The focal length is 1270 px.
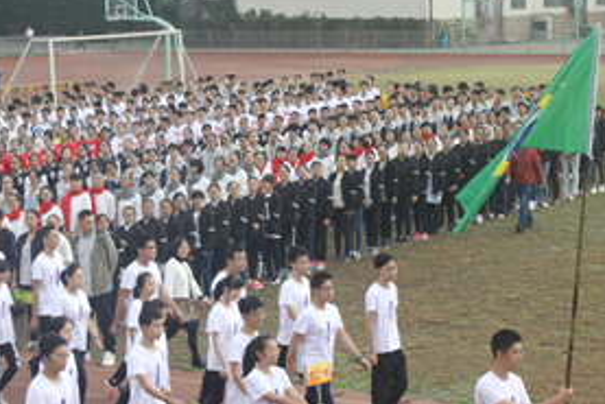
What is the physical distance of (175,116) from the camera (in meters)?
24.8

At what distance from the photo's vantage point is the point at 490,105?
91.0 ft

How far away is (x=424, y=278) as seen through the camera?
18652 millimetres

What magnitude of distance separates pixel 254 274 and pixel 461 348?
454 centimetres

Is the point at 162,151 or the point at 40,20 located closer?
the point at 162,151

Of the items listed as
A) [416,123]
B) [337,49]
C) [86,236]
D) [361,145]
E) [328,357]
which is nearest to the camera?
[328,357]

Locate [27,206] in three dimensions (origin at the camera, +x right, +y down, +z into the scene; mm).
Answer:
(-3914, 53, 17806)

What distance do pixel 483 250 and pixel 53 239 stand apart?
9659mm

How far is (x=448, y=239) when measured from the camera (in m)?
21.6

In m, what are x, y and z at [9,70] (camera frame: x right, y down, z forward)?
(-14.12, -6.37, 60.58)

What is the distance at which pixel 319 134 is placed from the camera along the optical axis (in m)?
23.5

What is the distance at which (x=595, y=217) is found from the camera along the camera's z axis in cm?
2315

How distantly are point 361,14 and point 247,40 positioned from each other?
6520 mm

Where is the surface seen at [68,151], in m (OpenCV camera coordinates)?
(-3.76, -0.82, 20.26)

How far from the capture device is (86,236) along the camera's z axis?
14437 millimetres

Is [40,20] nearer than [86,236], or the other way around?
[86,236]

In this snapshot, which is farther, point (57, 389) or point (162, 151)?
point (162, 151)

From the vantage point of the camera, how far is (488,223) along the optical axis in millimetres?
22997

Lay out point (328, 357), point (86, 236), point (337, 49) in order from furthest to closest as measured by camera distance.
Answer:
point (337, 49) → point (86, 236) → point (328, 357)

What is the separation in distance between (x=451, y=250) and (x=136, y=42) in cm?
5214

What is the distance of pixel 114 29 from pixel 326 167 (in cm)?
5792

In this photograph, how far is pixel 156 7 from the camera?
74.4m

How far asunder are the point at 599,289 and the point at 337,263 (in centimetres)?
412
